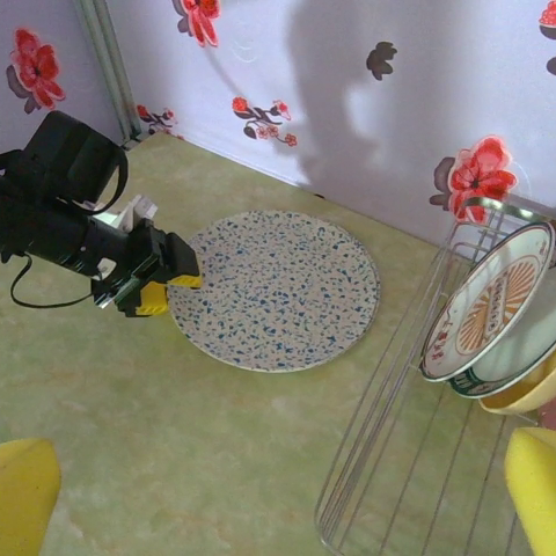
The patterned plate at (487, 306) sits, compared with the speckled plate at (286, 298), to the right in the photo.
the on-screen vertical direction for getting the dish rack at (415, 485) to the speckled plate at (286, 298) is up
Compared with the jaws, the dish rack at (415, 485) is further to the right in the image.
